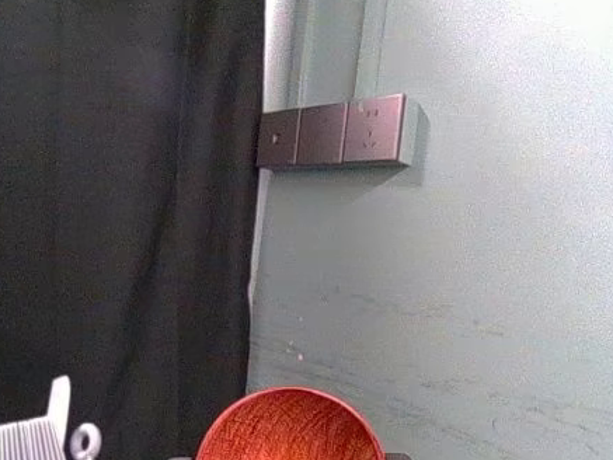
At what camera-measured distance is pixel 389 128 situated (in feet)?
2.457

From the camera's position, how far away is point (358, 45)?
85.1cm

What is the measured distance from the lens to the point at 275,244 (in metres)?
0.918

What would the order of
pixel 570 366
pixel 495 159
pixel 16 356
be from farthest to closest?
pixel 16 356, pixel 495 159, pixel 570 366

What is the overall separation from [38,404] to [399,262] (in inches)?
22.70

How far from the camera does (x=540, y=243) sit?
0.649 metres

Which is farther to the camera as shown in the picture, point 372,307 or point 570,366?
point 372,307

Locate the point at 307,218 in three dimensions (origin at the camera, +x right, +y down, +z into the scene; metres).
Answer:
(0.001, -0.018, 0.877)

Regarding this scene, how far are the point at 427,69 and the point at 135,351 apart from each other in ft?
1.982

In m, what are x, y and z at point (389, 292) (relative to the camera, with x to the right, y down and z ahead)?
(0.112, 0.086, 0.768)

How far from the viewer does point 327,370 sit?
0.822m

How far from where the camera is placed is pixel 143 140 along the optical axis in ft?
2.814

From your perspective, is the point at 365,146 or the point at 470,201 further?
the point at 365,146

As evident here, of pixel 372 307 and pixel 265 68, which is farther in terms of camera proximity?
pixel 265 68

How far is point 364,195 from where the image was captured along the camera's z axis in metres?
0.813

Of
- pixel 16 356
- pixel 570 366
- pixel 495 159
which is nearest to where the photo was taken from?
pixel 570 366

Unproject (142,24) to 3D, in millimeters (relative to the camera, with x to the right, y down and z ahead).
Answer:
(-254, -317, 856)

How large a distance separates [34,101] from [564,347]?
2.447 feet

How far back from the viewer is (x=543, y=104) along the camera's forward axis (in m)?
0.665

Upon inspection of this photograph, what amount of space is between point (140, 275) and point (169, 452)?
0.305 m

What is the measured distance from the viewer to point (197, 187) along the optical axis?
35.31 inches

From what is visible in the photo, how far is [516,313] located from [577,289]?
0.069 m

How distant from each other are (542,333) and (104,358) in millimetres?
623
